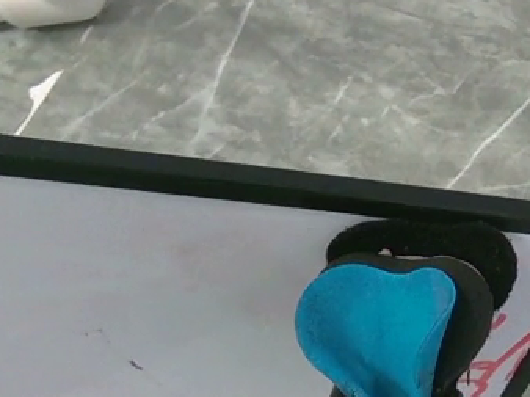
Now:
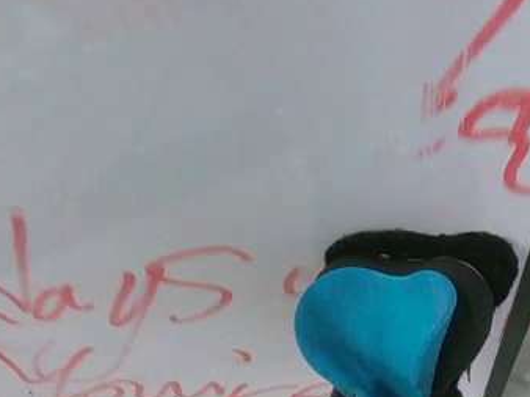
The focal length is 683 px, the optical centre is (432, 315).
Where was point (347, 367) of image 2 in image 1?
moved
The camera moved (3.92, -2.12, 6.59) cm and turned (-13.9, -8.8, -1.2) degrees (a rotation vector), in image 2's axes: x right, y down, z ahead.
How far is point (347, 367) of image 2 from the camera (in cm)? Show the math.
In image 1: it moved, so can't triangulate
Depth by eye ≈ 12.2 cm
